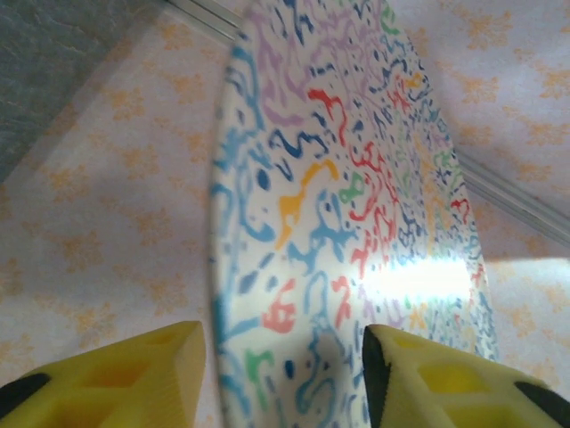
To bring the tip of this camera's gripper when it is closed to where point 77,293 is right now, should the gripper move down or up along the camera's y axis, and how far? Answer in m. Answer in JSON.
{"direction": "down", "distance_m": 0.065}

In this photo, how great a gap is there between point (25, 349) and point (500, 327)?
0.70 m

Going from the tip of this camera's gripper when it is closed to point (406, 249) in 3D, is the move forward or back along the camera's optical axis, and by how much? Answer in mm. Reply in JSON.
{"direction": "forward", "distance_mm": 54}

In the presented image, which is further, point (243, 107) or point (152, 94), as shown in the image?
point (152, 94)

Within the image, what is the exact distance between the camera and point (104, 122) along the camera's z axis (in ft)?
1.63

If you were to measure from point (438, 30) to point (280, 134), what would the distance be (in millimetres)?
462

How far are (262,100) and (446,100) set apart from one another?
540 millimetres

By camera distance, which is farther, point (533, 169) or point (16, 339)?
point (533, 169)

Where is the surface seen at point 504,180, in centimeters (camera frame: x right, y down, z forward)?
(40.3, -6.2, 62.5)

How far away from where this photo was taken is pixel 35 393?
6.2cm

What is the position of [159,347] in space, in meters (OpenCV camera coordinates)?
(-0.028, 0.030, 0.080)

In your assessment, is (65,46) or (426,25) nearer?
(65,46)

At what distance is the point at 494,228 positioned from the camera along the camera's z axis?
635 millimetres

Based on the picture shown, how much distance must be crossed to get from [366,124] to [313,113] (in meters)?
0.04

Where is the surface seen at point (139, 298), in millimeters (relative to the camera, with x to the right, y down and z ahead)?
(-185, 109, 457)

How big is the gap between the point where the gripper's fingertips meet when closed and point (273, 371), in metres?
0.02

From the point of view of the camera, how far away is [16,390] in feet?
0.20

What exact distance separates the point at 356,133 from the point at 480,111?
0.50 metres

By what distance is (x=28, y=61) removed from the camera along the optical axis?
0.34m

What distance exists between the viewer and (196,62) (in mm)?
555

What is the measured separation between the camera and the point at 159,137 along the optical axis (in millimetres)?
513

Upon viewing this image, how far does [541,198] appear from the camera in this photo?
0.63m

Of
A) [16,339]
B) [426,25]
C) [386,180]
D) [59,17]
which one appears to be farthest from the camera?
[426,25]

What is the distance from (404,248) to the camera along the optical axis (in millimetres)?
146

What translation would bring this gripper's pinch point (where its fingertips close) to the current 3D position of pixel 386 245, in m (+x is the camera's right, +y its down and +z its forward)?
(0.038, -0.023, 0.038)

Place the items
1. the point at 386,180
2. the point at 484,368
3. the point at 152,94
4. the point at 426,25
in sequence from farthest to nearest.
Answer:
the point at 152,94 → the point at 426,25 → the point at 386,180 → the point at 484,368

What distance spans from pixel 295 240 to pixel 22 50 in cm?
37.3
